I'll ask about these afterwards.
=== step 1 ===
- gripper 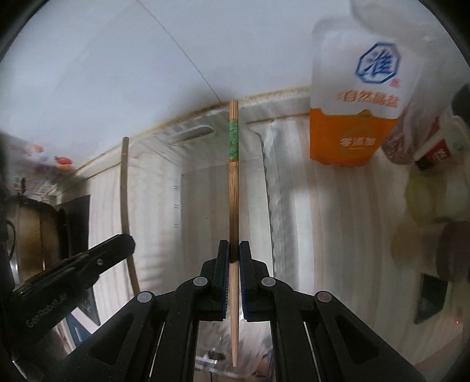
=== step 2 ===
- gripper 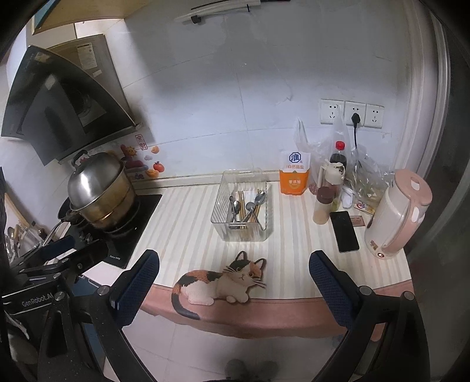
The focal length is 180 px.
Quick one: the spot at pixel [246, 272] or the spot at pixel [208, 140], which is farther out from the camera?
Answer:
the spot at pixel [208, 140]
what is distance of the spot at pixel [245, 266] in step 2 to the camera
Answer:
about 515 millimeters
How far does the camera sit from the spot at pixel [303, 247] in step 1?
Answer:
about 208 millimeters
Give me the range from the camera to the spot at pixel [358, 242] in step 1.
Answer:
about 184 millimeters
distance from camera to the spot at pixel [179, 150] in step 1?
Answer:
about 298 millimeters
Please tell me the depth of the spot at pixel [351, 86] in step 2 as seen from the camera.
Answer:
about 416 millimeters
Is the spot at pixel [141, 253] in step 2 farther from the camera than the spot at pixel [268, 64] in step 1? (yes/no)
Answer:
yes
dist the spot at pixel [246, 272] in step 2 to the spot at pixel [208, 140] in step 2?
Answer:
about 495 millimeters
